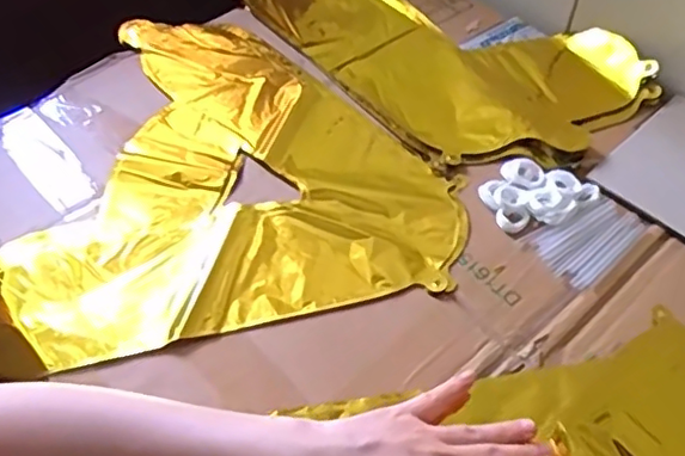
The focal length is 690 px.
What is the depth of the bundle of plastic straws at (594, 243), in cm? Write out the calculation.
Edge pixels: (552, 270), (622, 207)
True size ≈ 7.3 cm
Apparent size = √((622 − 552)² + (270 − 207)²) = 94 px
Depth = focal length × true size / apparent size = 690 × 7.3 / 94 = 53.6 cm
